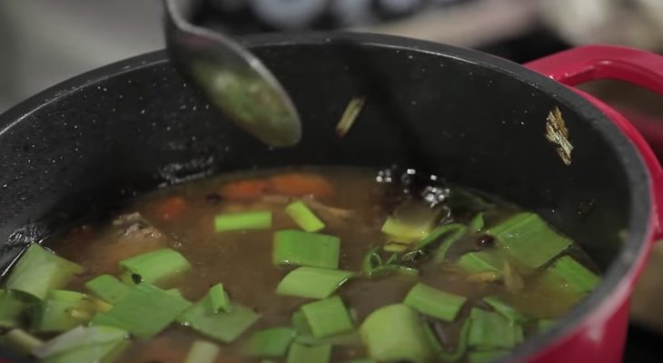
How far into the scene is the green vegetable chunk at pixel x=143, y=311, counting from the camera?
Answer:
0.557 m
